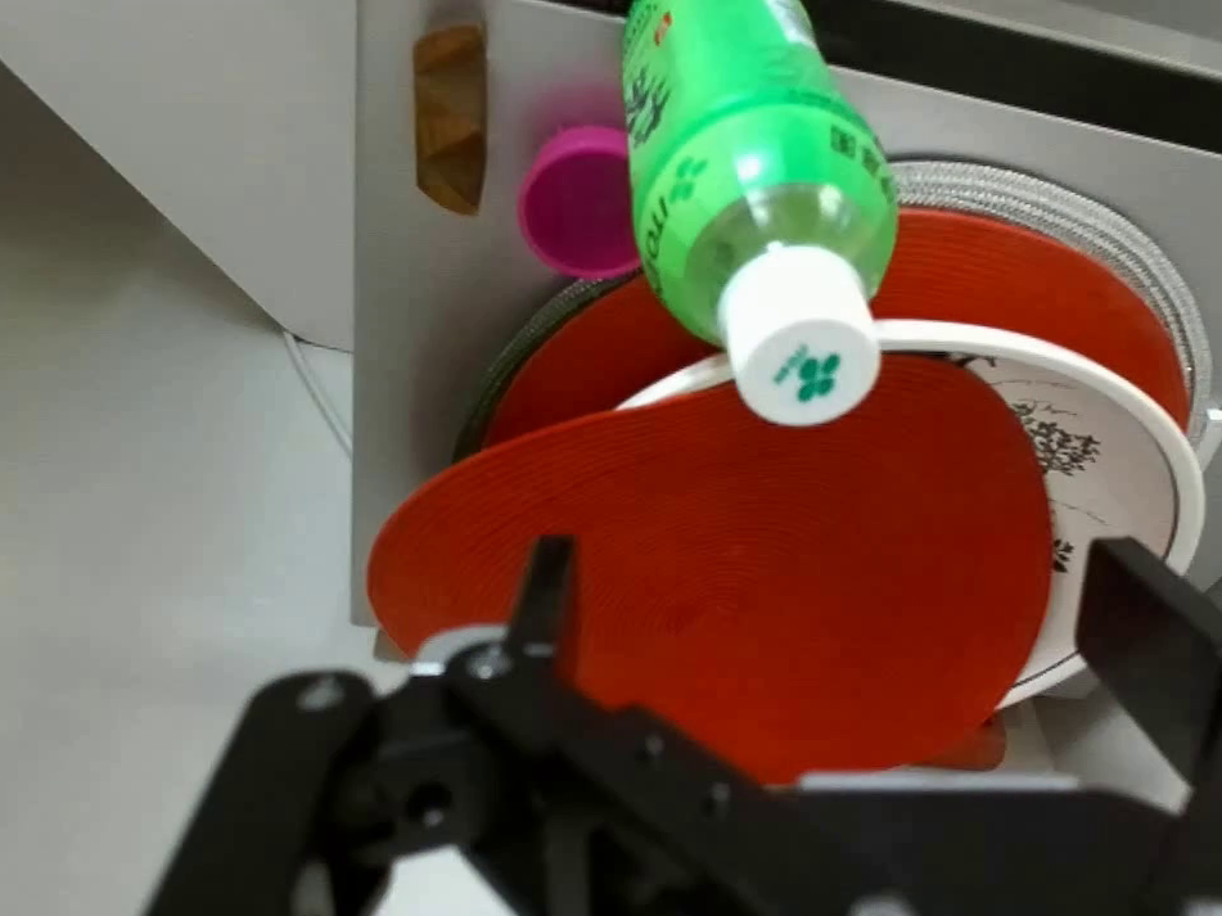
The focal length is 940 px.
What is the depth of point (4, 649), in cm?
59.9
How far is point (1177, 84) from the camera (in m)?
0.37
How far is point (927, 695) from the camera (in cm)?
53.2
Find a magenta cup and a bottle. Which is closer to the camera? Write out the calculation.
Magenta cup: at (577, 204), depth ≈ 35.9 cm
Bottle: at (753, 153), depth ≈ 21.1 cm
Comparison: 21.1 < 35.9
Answer: bottle
